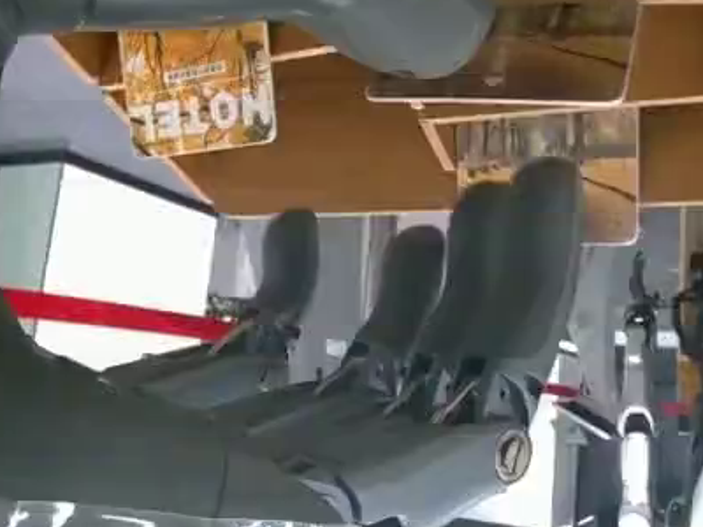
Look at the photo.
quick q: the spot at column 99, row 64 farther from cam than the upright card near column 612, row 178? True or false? True
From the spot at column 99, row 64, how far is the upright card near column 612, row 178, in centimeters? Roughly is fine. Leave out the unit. 16
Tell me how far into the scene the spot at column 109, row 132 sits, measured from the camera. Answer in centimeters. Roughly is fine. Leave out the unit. 289
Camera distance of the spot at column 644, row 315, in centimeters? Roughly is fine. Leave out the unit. 209
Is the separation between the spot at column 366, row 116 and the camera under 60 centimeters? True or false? True
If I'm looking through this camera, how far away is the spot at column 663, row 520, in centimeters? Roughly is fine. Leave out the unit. 195
